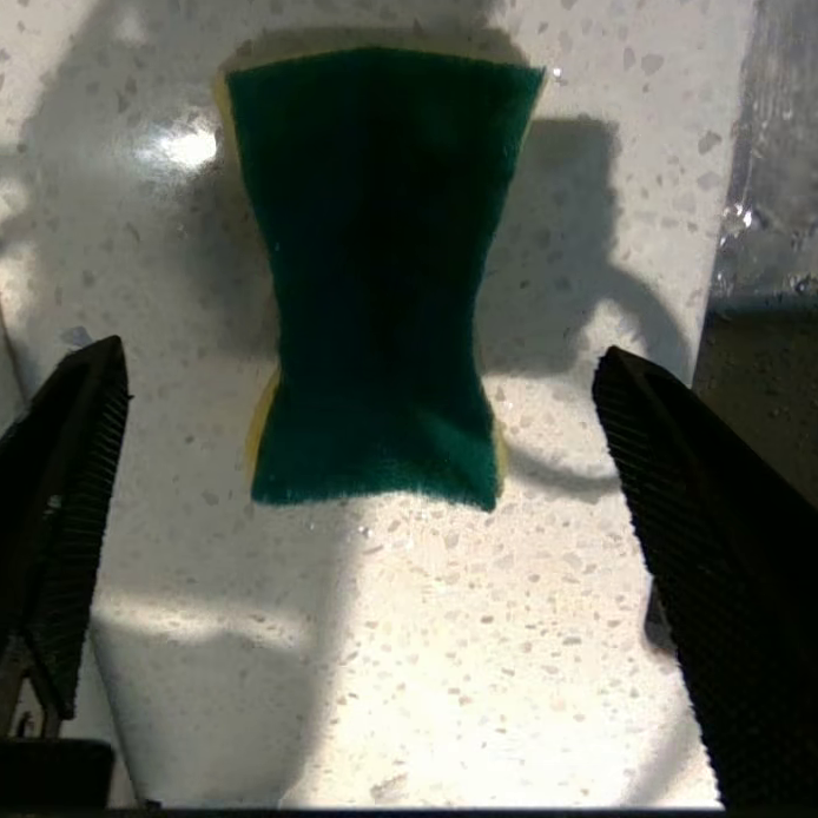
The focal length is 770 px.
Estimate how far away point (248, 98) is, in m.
0.144
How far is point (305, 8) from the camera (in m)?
0.154
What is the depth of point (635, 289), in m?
0.182
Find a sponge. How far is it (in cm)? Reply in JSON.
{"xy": [380, 130], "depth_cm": 14.5}
